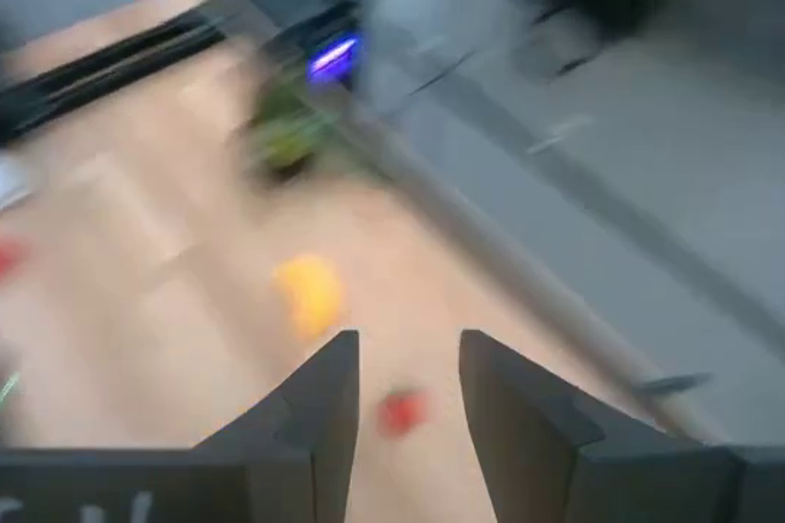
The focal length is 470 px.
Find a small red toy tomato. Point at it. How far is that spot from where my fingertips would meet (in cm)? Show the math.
Where the fingertips would meet: at (416, 344), depth ~ 10.9 cm
Small red toy tomato: at (401, 408), depth ~ 48.4 cm
Ahead = object depth - fingertip depth = 48.4 - 10.9 = 37.5 cm
Right of the fingertips ~ 2.1 cm
Down from the fingertips ~ 13.1 cm
Distance = sqrt(ahead**2 + right**2 + down**2) = sqrt(37.5**2 + 2.1**2 + 13.1**2) = 39.8 cm
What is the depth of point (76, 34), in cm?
73.8
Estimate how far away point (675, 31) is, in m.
2.261
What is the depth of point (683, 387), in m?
0.484
